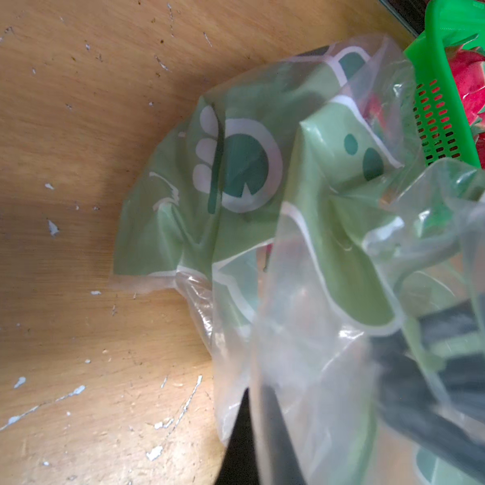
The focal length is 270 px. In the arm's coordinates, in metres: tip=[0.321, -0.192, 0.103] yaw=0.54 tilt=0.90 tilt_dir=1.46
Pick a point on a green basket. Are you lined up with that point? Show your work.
Green basket: at (455, 19)
Going straight down, the gripper lands at: (163, 358)
Error right in the picture ≈ 0.280 m
Error up in the picture ≈ 0.332 m
Picture right, in the arm's axes = (cos(yaw), sin(yaw)) = (cos(0.54), sin(0.54)) = (0.858, 0.514)
Picture up, in the arm's axes = (-sin(yaw), cos(yaw)) = (-0.514, 0.858)
Move = error right × picture right + error up × picture up = 0.280 × (0.858, 0.514) + 0.332 × (-0.514, 0.858) = (0.070, 0.429) m
Goal = tip + move = (0.321, -0.192) + (0.070, 0.429) = (0.391, 0.237) m
Length of the move = √(0.070² + 0.429²) = 0.435 m
Lined up (within 0.02 m)? 0.435 ≥ 0.02, so no
